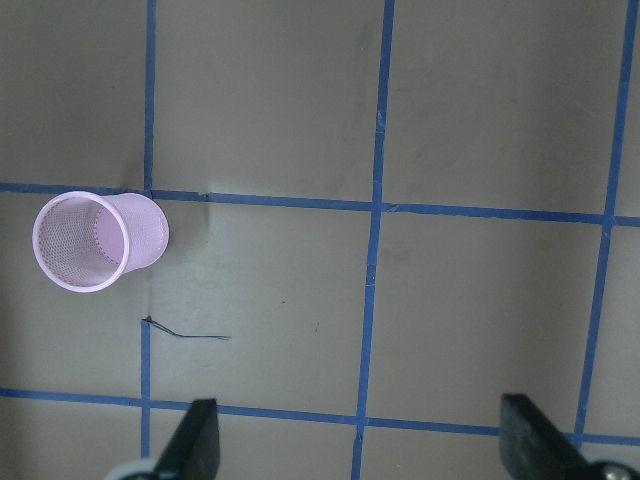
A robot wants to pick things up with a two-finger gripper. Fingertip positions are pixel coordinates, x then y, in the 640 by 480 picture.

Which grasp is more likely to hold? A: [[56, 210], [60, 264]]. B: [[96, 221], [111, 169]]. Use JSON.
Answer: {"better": "B", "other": "too_narrow"}

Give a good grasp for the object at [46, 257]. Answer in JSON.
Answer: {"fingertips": [[103, 183], [106, 212]]}

